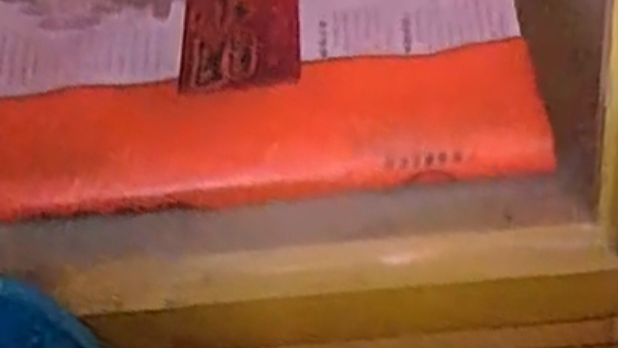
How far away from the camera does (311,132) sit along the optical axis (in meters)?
0.512

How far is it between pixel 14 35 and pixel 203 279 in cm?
17.0

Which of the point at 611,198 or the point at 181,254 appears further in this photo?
the point at 181,254

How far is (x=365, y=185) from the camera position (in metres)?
0.498

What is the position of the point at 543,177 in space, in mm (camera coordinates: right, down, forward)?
(116, 2, 485)

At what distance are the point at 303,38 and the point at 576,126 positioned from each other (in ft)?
0.490

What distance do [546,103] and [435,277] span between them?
10.3cm

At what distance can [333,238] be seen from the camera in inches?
19.72

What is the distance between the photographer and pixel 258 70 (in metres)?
0.527

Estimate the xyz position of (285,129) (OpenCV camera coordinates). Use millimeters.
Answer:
(-12, -23, 515)

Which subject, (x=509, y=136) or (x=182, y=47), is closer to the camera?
(x=509, y=136)

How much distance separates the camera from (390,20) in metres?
0.531

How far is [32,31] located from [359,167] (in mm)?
196

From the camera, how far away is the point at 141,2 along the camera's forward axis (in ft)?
1.871

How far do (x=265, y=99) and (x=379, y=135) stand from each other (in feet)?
0.210

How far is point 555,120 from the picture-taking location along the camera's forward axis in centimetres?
48.8

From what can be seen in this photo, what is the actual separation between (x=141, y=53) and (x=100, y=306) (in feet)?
0.443

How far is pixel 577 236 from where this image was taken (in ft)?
1.578

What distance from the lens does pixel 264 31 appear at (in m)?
0.535

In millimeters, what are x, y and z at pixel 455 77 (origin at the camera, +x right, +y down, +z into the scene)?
(74, -49, 505)

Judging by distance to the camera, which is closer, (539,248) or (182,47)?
(539,248)
